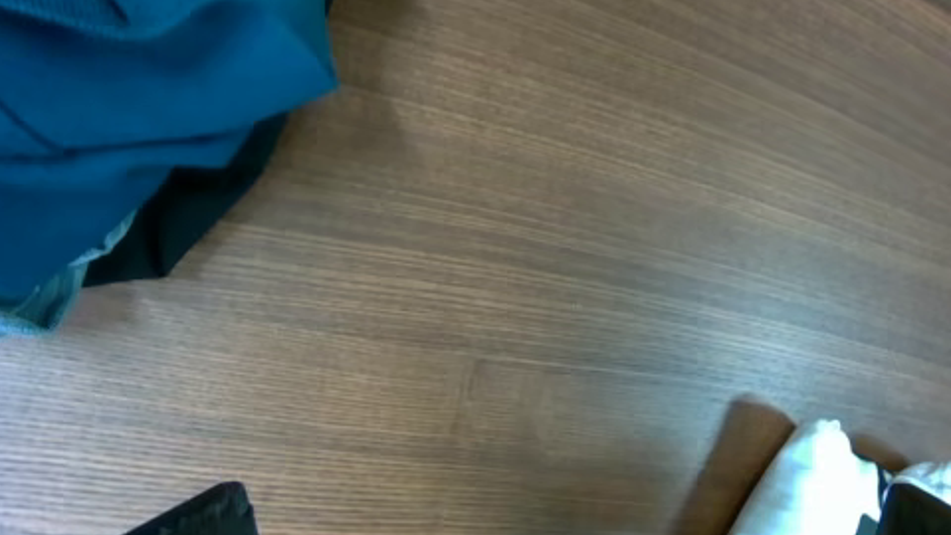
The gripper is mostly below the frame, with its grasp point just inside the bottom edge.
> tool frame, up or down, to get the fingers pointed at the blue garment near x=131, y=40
up
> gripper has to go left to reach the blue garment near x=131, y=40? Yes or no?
yes
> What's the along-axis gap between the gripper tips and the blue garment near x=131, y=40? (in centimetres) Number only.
10.0
